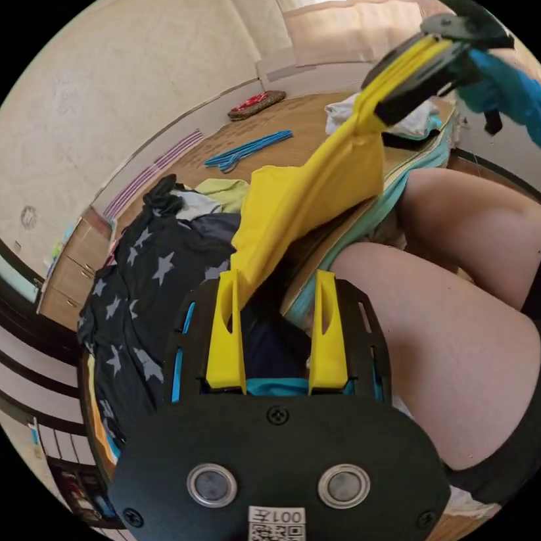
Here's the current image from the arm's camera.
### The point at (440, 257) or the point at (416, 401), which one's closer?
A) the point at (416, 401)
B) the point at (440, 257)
A

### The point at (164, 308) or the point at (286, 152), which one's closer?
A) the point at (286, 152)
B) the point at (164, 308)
B

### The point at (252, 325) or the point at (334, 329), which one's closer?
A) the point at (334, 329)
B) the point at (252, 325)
A

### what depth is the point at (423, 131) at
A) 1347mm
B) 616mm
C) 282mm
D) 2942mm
C

